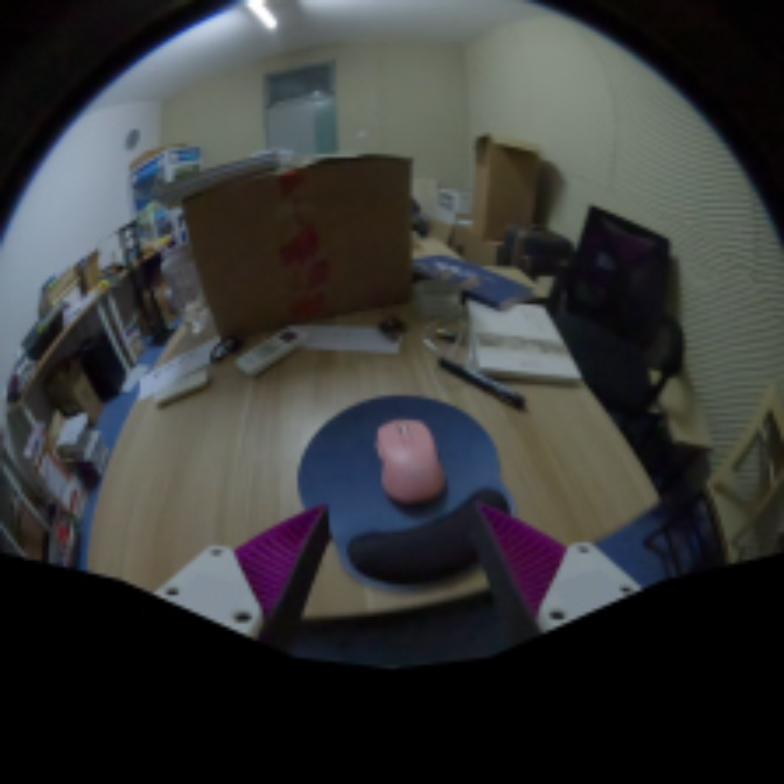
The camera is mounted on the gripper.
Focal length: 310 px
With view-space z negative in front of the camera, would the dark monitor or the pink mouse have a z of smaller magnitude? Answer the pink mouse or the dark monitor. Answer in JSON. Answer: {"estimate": "the pink mouse"}
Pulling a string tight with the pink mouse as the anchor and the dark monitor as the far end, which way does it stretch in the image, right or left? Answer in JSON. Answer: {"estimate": "right"}
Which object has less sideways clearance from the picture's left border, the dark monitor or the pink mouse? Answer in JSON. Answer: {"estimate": "the pink mouse"}
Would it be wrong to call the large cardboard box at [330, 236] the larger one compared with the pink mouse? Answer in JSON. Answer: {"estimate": "no"}
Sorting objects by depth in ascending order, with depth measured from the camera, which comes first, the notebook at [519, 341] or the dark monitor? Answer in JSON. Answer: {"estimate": "the notebook"}
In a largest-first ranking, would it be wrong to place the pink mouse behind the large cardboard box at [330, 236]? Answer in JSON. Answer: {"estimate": "no"}
